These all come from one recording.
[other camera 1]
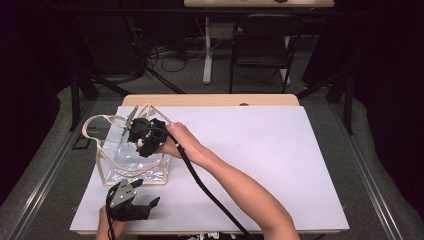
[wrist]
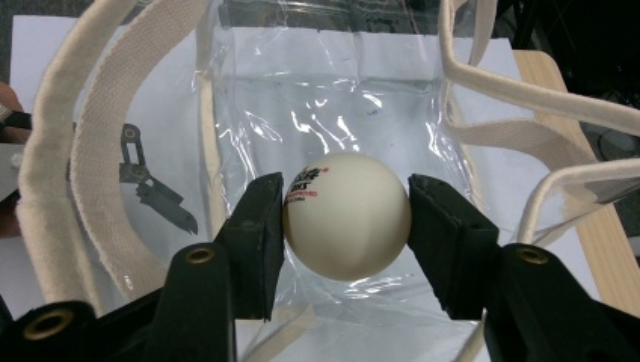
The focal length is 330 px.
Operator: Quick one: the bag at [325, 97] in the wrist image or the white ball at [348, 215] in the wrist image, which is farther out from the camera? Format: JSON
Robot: {"result": "bag"}
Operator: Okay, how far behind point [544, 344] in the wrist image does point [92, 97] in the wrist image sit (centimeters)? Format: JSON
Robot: {"result_cm": 6.8}
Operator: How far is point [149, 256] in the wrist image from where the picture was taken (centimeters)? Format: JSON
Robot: {"result_cm": 13.0}
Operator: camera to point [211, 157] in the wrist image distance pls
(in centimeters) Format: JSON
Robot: {"result_cm": 26.5}
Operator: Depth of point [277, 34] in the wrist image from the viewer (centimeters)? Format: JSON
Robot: {"result_cm": 31.8}
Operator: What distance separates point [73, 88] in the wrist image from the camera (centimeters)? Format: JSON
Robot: {"result_cm": 9.1}
